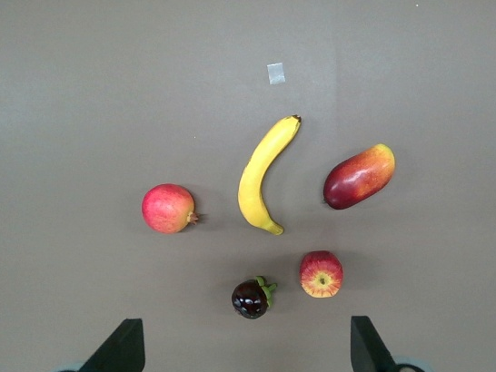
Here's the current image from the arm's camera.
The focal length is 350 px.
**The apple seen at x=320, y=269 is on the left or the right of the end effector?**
Relative to my fingers, the apple seen at x=320, y=269 is on my right.

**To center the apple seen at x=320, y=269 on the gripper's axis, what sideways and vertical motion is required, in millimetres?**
To line the gripper up with the apple seen at x=320, y=269 in its own frame, it should move 82 mm to the right and 85 mm down.

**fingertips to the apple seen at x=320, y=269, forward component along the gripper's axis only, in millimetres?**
Ignoring sideways offset, the apple seen at x=320, y=269 is ahead of the fingertips along the gripper's pointing direction by 355 mm.

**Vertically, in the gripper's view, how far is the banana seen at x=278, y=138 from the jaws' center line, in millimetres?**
In the gripper's frame, the banana seen at x=278, y=138 sits relative to its pointing line, up or down, at 111 mm up.

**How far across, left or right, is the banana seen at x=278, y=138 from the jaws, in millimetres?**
The left/right gap between the gripper fingers and the banana seen at x=278, y=138 measures 20 mm to the right.

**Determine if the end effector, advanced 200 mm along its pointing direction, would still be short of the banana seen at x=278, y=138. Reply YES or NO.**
YES

